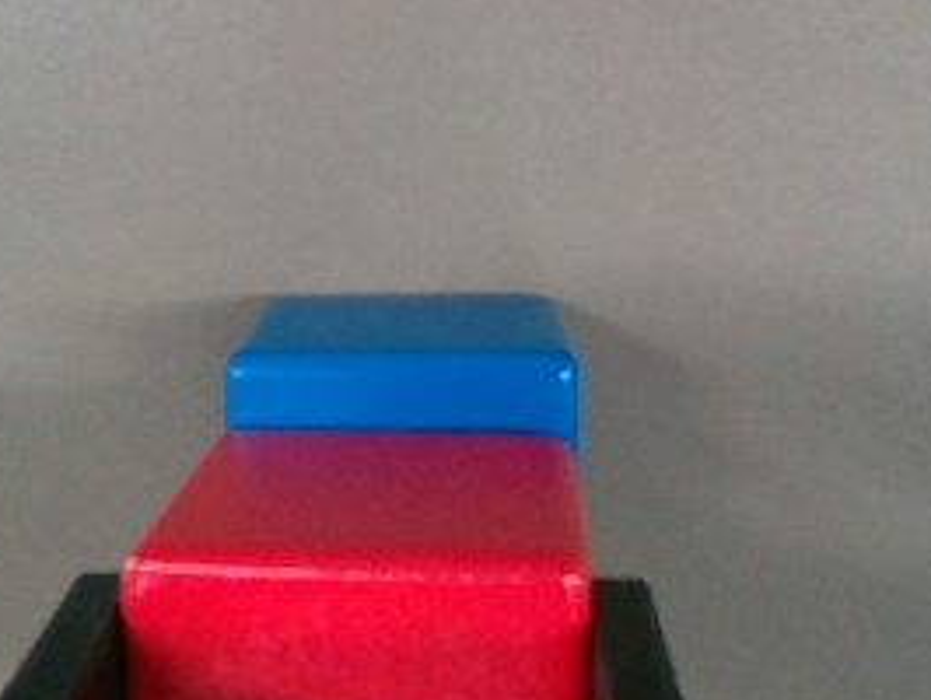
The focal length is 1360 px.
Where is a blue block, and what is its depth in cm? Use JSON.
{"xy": [404, 365], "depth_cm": 19.0}
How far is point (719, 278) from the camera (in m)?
0.235
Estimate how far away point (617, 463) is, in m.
0.238
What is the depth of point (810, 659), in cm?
24.2
